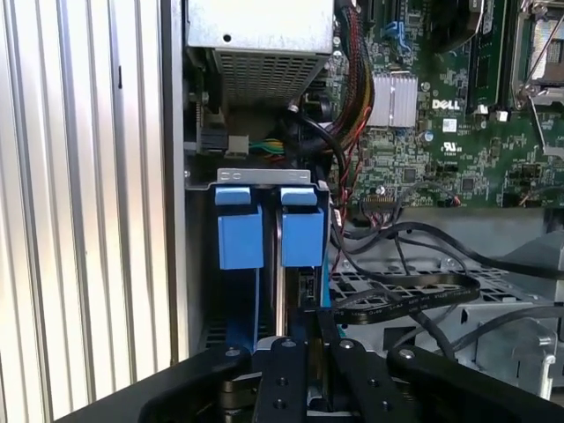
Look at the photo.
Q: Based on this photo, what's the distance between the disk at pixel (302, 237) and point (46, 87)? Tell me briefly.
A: Approximately 26.2 centimeters.
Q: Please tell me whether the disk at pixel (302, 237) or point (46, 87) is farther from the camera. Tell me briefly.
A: Looks like point (46, 87).
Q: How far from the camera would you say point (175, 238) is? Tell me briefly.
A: Close to 15.2 centimeters.
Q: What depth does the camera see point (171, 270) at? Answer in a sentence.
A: Point (171, 270) sits about 15.4 centimeters away.
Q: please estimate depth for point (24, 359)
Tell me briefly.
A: About 30.7 centimeters from the camera.
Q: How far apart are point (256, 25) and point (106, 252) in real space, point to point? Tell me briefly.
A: Roughly 24.4 centimeters in a straight line.
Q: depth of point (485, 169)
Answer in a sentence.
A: I'd estimate 32.4 centimeters.
